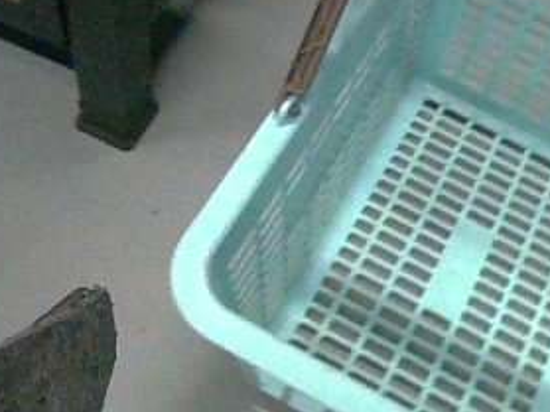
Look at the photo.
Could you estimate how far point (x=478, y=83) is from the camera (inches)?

approximately 25.1 inches

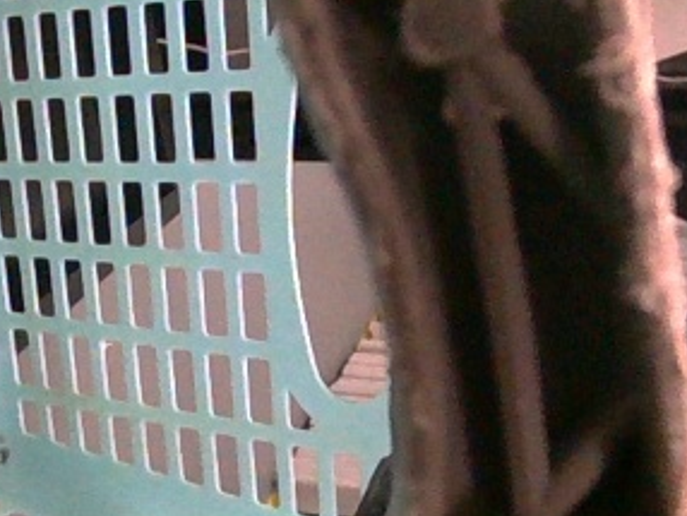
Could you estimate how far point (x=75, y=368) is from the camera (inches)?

approximately 13.5 inches

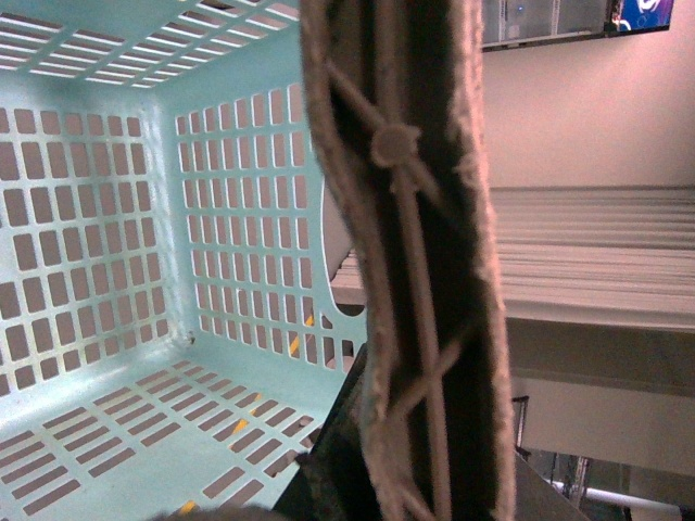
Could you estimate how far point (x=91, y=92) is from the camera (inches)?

approximately 11.0 inches

